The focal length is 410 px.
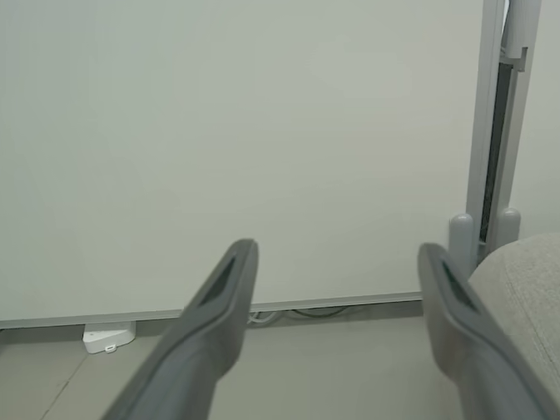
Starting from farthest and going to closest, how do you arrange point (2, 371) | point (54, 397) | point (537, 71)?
point (2, 371), point (54, 397), point (537, 71)

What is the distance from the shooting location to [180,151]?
0.66m

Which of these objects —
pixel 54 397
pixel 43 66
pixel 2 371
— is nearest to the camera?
pixel 43 66

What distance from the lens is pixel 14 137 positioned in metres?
0.67

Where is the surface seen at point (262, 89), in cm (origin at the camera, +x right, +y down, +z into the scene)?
(-2.4, -17.2, 59.9)

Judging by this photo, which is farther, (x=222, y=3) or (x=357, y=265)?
(x=357, y=265)

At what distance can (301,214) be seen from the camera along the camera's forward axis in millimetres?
684

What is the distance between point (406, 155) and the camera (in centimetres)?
61.9

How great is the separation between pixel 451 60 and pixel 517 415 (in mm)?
585

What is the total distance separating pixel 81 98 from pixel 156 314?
1.339ft

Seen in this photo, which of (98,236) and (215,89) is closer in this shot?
(215,89)

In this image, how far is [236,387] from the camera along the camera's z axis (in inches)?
27.76

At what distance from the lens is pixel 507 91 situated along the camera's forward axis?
1.843ft

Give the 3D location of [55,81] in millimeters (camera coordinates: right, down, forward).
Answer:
(-314, -180, 626)

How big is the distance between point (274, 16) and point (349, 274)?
0.43m

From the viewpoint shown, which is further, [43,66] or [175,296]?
[175,296]

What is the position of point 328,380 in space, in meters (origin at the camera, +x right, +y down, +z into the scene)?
(0.082, 0.295, 0.684)

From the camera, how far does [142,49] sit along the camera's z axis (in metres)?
0.59

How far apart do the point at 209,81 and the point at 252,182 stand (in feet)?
0.53

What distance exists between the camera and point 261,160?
64.9 centimetres

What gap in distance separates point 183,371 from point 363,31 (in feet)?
1.84

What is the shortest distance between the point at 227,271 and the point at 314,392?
645 millimetres

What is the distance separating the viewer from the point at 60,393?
0.76 metres
